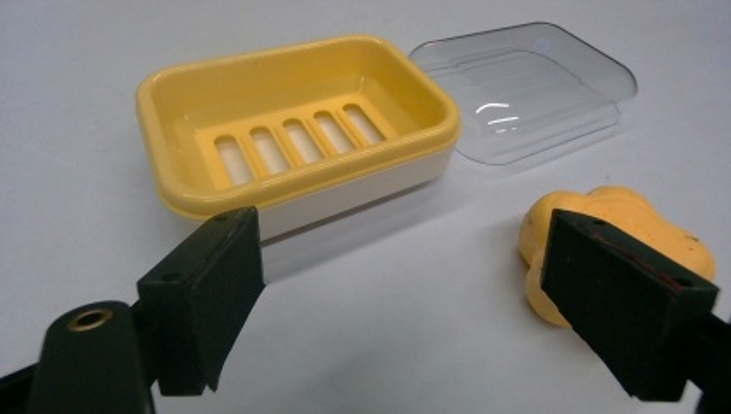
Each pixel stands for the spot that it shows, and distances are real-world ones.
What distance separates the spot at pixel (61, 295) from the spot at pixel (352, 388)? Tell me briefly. Roughly 11.2cm in a straight line.
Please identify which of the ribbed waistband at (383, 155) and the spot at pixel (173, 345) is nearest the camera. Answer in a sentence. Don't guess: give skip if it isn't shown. skip
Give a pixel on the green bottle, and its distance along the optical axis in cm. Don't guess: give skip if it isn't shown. skip
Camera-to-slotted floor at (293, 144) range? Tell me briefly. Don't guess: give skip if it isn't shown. 19.1cm, roughly.
